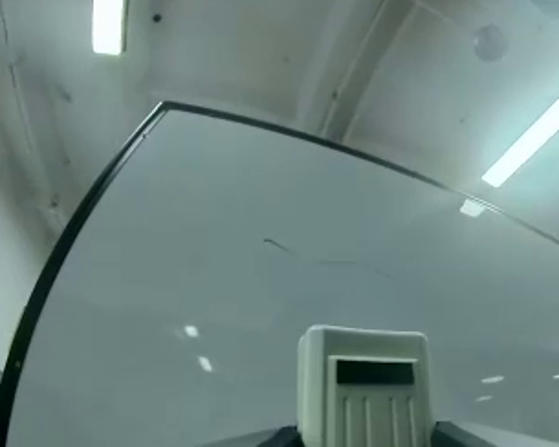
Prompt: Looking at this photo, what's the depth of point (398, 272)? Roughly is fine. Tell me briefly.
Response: It's 37 cm away.

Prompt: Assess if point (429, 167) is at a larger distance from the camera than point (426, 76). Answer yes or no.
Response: yes

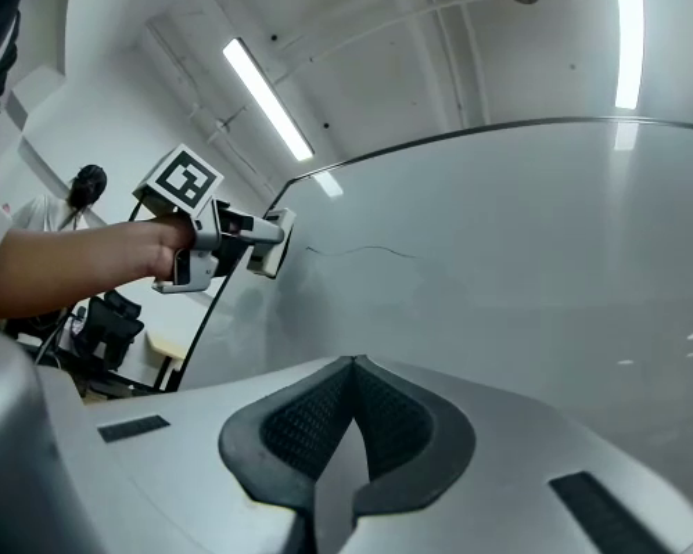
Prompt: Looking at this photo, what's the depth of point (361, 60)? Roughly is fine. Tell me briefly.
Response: It's 136 cm away.

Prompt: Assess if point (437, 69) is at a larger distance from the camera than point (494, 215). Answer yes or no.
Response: yes

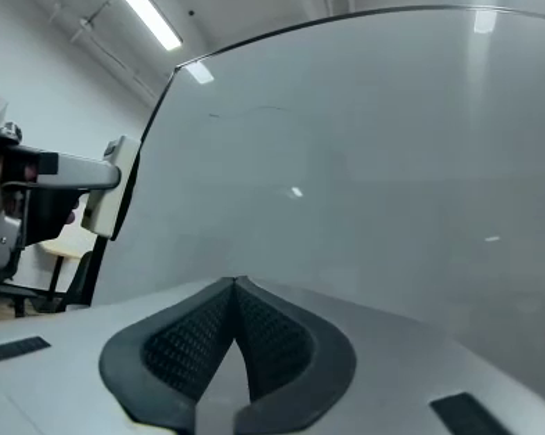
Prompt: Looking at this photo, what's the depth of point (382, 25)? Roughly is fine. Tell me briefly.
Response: It's 32 cm away.

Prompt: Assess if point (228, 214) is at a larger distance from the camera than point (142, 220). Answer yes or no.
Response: no

